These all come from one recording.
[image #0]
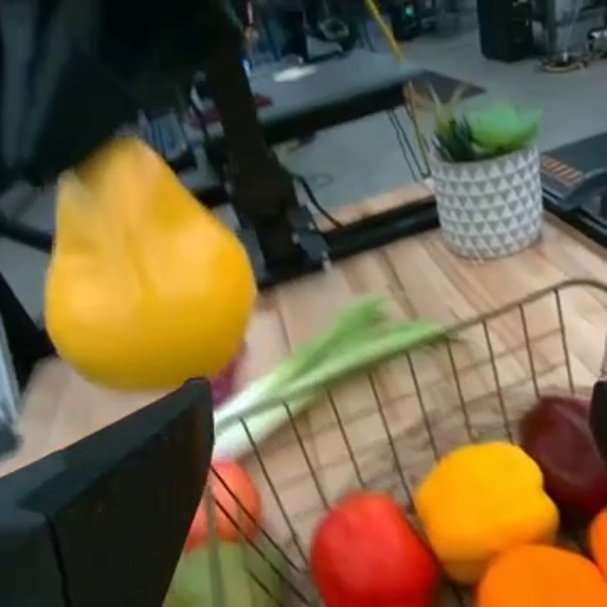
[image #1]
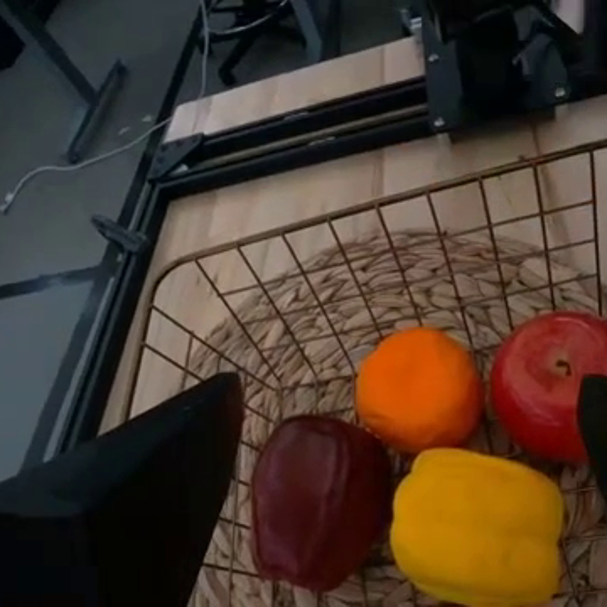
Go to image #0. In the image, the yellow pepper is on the right.
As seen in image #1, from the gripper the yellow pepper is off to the right.
